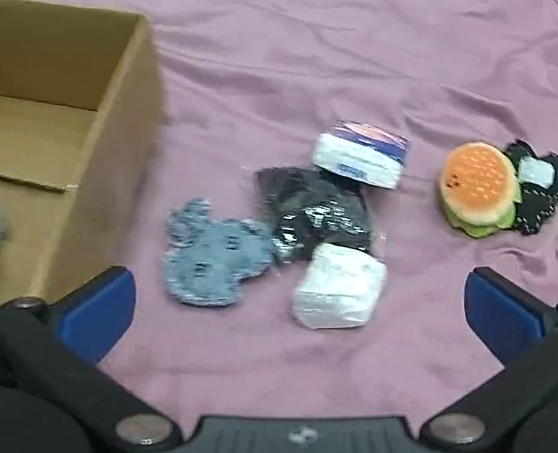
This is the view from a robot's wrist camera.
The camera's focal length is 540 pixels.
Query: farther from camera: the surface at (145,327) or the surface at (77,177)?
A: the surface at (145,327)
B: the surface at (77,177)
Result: A
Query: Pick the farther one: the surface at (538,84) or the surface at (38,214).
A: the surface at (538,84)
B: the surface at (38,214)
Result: A
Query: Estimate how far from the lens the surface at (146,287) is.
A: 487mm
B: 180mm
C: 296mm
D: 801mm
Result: C
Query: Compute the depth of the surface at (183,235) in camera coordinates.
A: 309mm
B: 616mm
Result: A
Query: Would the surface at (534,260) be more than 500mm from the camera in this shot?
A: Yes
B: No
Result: B
